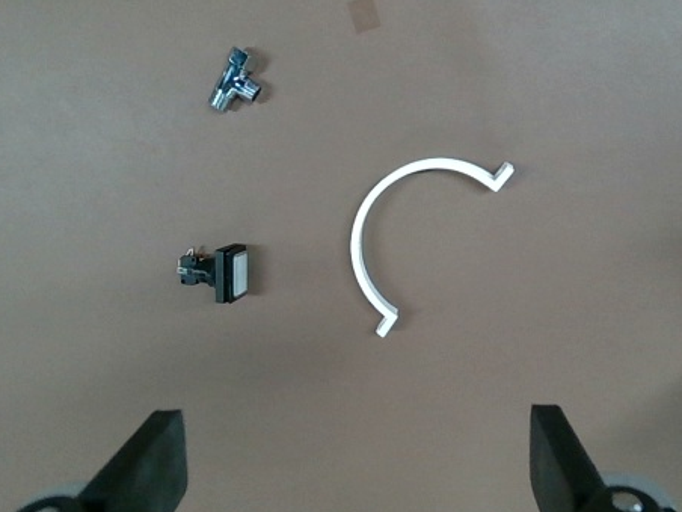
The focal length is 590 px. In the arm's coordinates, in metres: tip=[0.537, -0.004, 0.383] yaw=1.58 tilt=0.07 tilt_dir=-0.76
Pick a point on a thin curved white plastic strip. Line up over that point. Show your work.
Thin curved white plastic strip: pixel (444, 165)
Going straight down, the gripper lands at: (405, 208)
Offset right in the picture ≈ 0.036 m
Offset up in the picture ≈ 0.041 m
Picture right, in the arm's axes = (cos(yaw), sin(yaw)) = (cos(1.58), sin(1.58)) = (-0.009, 1.000)
Picture up, in the arm's axes = (-sin(yaw), cos(yaw)) = (-1.000, -0.009)
Move = offset right · picture right + offset up · picture up = 0.036 · (-0.009, 1.000) + 0.041 · (-1.000, -0.009) = (-0.041, 0.036) m
Goal = tip + move = (0.537, -0.004) + (-0.041, 0.036) = (0.496, 0.032) m
Distance to move = √((-0.041)² + 0.036²) = 0.055 m
Lined up to begin with (within 0.02 m)? 0.055 ≥ 0.02, so no
